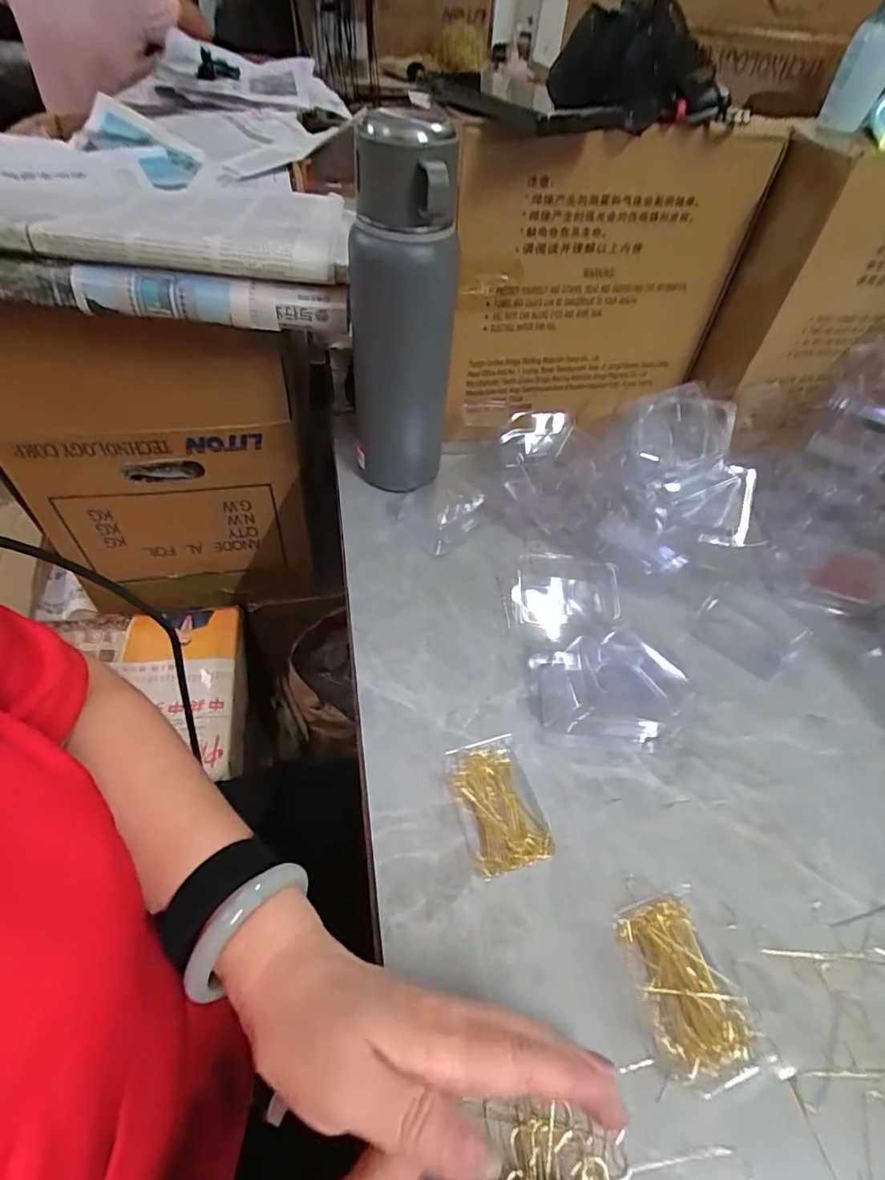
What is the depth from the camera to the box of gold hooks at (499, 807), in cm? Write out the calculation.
Edge pixels: (475, 743), (519, 869)
Actual size parallel to the image plane ~ 8.3 cm
Apparent size = sqrt((519 - 475)**2 + (869 - 743)**2) = 133 px
Focal length ~ 530 px
Depth = focal length * actual size / apparent size = 530 * 8.3 / 133 = 33.1 cm
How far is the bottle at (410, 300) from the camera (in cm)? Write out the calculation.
Edge pixels: (402, 108), (402, 493)
Actual size parallel to the image plane ~ 31.5 cm
Apparent size = 493 - 108 = 385 px
Depth = focal length * actual size / apparent size = 530 * 31.5 / 385 = 43.4 cm
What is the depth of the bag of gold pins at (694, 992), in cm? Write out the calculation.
Edge pixels: (655, 898), (721, 1085)
Actual size parallel to the image plane ~ 10.3 cm
Apparent size = sqrt((721 - 655)**2 + (1085 - 898)**2) = 198 px
Depth = focal length * actual size / apparent size = 530 * 10.3 / 198 = 27.6 cm
